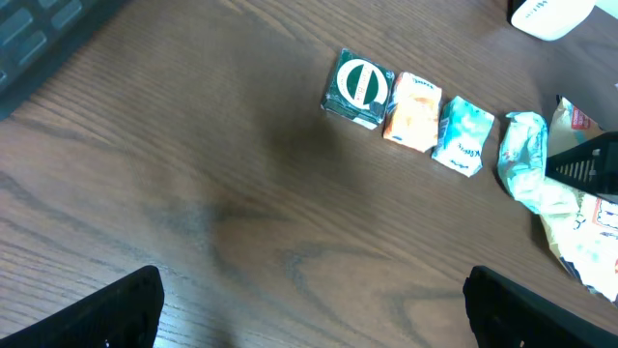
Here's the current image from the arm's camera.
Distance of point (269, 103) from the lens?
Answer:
307 millimetres.
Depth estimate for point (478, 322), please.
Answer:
Its depth is about 86 millimetres.
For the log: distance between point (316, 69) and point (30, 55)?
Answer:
approx 234 millimetres
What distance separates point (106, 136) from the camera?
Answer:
259 millimetres from the camera.
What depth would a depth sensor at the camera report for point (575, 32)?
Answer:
About 481 millimetres from the camera.
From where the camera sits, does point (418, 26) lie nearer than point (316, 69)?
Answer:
No.
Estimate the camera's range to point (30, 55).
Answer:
219 millimetres or so.
